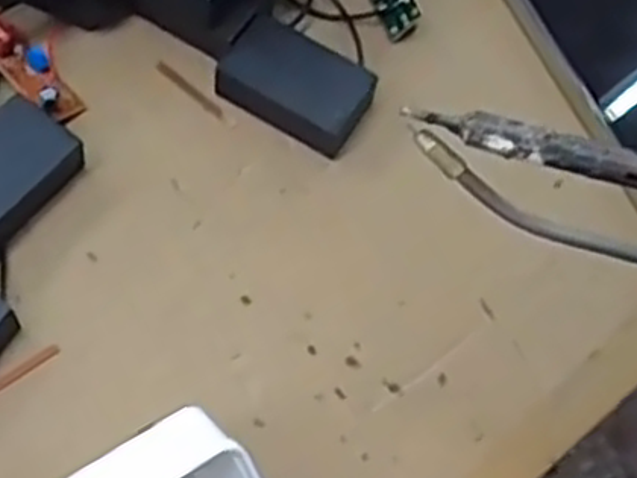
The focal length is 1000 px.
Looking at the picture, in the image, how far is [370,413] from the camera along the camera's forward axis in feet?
1.019

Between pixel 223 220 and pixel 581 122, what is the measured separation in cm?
12.9

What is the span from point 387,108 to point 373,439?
0.115 metres

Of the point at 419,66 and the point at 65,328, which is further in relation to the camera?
the point at 419,66

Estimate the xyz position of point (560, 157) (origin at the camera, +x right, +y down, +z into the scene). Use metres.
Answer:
(0.051, -0.017, 0.214)

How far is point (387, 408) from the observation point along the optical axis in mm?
311

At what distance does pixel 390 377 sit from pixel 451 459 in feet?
0.099

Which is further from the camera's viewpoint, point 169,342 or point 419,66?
point 419,66

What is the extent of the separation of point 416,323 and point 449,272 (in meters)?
0.021

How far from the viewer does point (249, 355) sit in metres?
0.315

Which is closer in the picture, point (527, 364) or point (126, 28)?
point (527, 364)

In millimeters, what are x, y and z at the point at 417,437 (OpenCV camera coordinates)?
(30, 60, 308)

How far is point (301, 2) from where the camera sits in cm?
36.1

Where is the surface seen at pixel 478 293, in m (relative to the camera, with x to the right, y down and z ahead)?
(0.051, 0.018, 0.329)

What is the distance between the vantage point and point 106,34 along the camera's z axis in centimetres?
35.5

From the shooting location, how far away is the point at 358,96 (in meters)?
0.337

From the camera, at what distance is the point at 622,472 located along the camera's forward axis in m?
1.106

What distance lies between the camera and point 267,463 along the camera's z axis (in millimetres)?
302

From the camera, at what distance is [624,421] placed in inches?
44.51

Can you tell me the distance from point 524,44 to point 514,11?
0.013 meters

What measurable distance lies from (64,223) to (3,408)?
6.3cm
